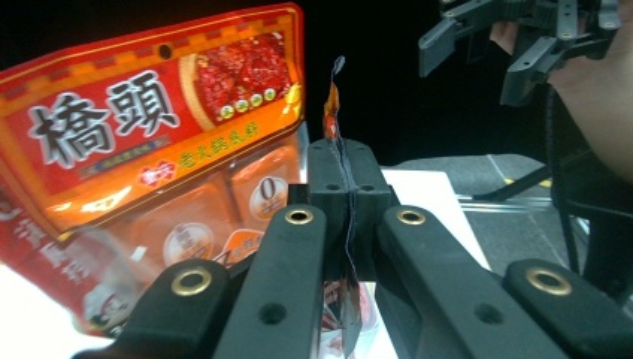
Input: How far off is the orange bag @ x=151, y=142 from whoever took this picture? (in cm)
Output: Roughly 18.7 cm.
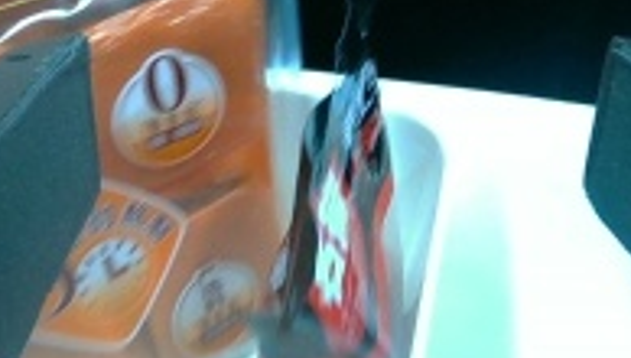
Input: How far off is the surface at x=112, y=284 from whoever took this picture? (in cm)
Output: Roughly 22.0 cm.
